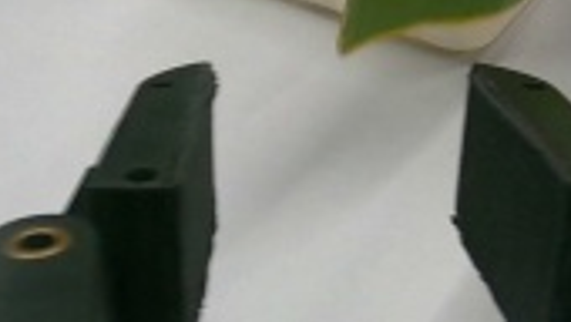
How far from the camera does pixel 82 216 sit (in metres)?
0.082

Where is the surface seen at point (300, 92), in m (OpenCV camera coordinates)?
(0.007, -0.033, 0.344)

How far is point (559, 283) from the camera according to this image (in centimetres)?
8.2

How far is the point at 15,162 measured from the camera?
0.982ft

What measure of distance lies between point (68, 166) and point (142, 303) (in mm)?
226

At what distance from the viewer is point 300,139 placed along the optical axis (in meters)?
0.318

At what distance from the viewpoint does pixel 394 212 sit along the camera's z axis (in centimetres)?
28.5

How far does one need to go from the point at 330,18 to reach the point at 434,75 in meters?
0.071

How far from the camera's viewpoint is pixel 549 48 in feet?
1.269

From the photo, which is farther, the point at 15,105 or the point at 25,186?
the point at 15,105

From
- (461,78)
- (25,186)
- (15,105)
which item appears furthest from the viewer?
(461,78)

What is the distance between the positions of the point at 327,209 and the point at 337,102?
0.072 m

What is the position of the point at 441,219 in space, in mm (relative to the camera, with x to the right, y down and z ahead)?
(61, 23, 283)

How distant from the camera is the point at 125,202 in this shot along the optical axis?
0.080 metres

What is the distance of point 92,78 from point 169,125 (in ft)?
0.877

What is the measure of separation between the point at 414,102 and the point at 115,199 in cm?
27.5

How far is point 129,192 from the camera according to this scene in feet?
0.263

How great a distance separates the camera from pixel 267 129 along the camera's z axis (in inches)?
12.70

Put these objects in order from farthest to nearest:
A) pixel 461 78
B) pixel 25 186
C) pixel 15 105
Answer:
pixel 461 78 > pixel 15 105 > pixel 25 186

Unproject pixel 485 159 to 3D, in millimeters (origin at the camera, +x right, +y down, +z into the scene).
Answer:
(28, 0, 102)

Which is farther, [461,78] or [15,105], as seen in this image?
[461,78]

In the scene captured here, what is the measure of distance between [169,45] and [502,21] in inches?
6.63
